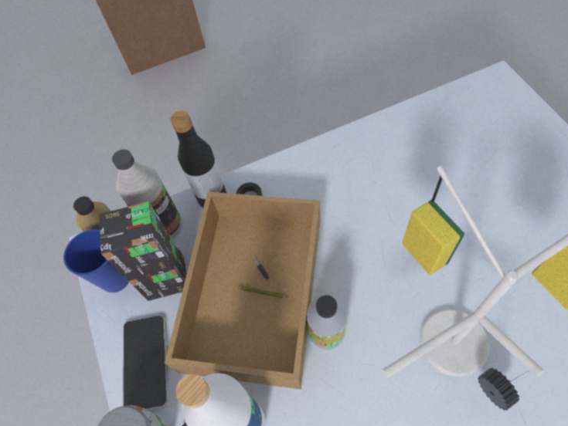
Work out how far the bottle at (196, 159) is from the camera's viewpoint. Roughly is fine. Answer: 79 centimeters
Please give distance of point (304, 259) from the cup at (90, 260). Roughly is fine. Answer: 37 centimeters
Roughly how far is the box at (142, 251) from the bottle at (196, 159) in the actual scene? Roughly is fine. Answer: 19 centimeters
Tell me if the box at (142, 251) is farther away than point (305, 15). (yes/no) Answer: no
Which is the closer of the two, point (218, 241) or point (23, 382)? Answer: point (218, 241)
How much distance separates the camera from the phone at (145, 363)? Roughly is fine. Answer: 78 centimeters
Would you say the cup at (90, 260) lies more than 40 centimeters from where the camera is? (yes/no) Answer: yes
